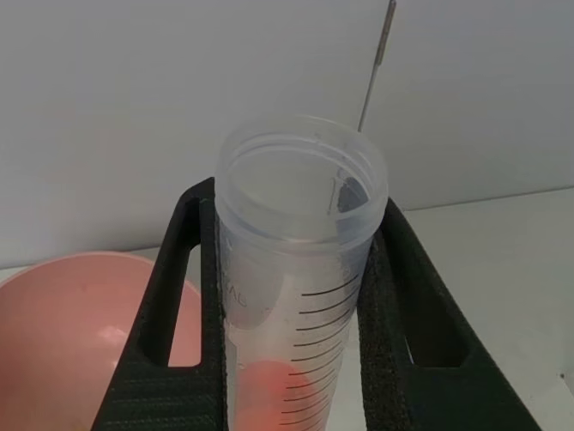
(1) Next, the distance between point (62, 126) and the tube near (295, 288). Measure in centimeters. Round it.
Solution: 29 centimeters.
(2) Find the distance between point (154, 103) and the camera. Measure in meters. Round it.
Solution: 0.35 meters.
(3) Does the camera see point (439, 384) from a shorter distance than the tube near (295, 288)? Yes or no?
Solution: Yes.
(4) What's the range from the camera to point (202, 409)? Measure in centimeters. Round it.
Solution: 7 centimeters.
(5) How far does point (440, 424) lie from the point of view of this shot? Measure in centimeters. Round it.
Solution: 7 centimeters.
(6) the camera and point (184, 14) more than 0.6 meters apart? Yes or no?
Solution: No.
